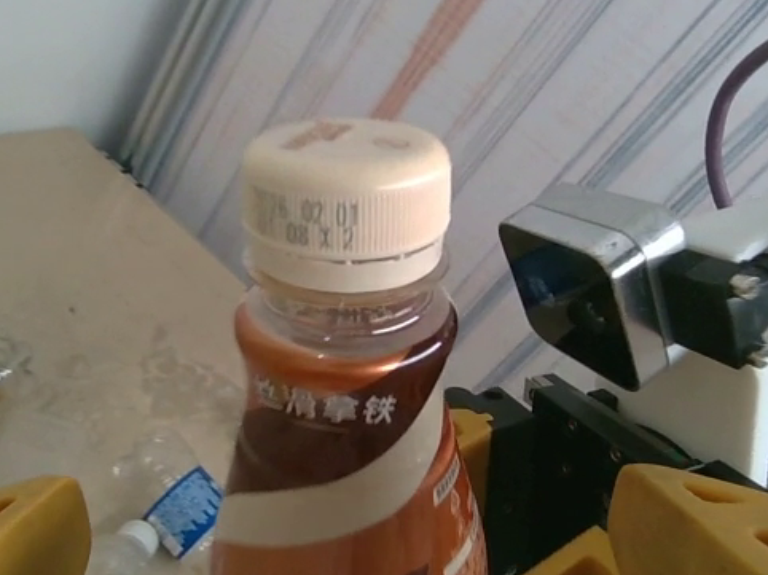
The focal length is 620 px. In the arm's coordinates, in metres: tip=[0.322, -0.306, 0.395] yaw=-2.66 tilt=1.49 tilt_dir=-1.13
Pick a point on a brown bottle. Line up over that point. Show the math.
Brown bottle: pixel (344, 418)
Spot straight below the gripper: (287, 556)
Error right in the picture ≈ -0.004 m
Error up in the picture ≈ 0.007 m
Picture right, in the arm's axes = (cos(yaw), sin(yaw)) = (cos(-2.66), sin(-2.66)) = (-0.886, -0.463)
Picture up, in the arm's axes = (-sin(yaw), cos(yaw)) = (0.463, -0.886)
Move = error right × picture right + error up × picture up = -0.004 × (-0.886, -0.463) + 0.007 × (0.463, -0.886) = (0.007, -0.004) m
Target = tip + move = (0.322, -0.306) + (0.007, -0.004) = (0.329, -0.310) m
Length of the move = √(0.007² + (-0.004)²) = 0.008 m
Lined up before the move (within 0.02 m)? 0.008 < 0.02, so yes
